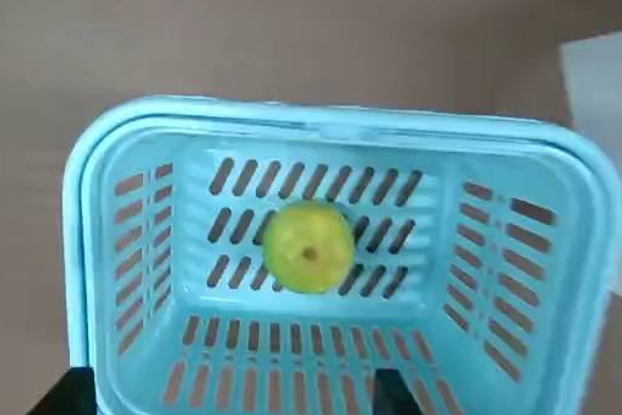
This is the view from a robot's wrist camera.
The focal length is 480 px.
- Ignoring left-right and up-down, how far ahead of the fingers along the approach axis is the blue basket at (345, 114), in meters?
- 0.121 meters
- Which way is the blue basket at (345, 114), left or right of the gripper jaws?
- Right
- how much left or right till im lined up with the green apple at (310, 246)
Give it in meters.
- 0.043 meters right
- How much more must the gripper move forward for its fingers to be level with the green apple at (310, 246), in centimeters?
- 23.8 centimeters
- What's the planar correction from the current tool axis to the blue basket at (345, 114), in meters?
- 0.052 meters right; 0.096 meters up
